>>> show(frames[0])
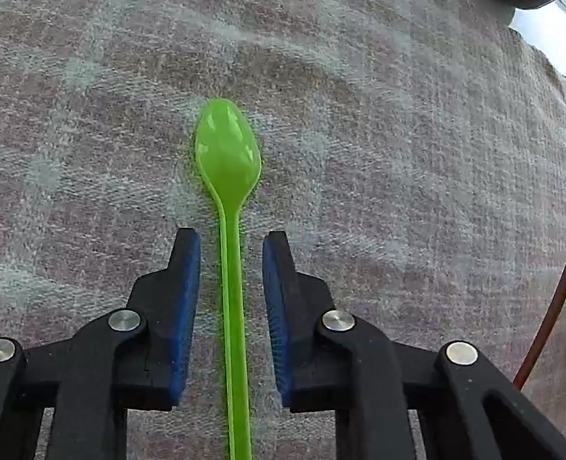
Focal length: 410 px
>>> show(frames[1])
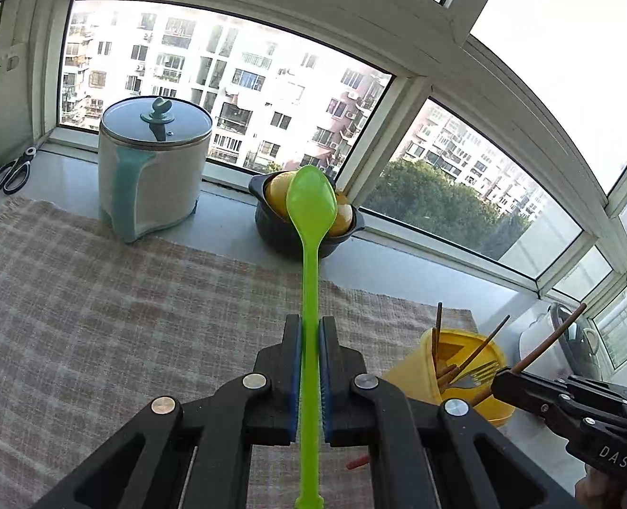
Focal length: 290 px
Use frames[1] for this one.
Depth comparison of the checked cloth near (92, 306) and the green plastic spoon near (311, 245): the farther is the checked cloth.
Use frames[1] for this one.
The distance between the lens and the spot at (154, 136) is 29.4 cm.
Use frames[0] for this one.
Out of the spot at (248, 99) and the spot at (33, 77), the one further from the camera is the spot at (248, 99).
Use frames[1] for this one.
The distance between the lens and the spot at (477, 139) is 50.9 cm.
